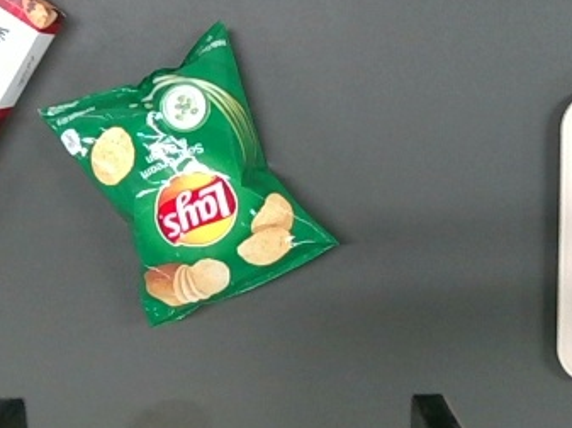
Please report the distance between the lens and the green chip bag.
49.7 centimetres
